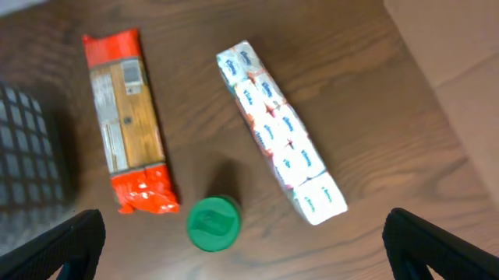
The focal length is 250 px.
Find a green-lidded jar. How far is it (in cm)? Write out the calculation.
Position in the image: (214, 220)
Opposite edges: (214, 197), (214, 251)
Apparent size = 251 - 197 = 54 px
Actual size ~ 6.5 cm
Distance = focal length * actual size / apparent size = 250 * 6.5 / 54 = 30.1 cm
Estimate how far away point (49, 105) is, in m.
0.429
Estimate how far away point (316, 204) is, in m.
0.319
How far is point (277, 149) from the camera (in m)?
0.344
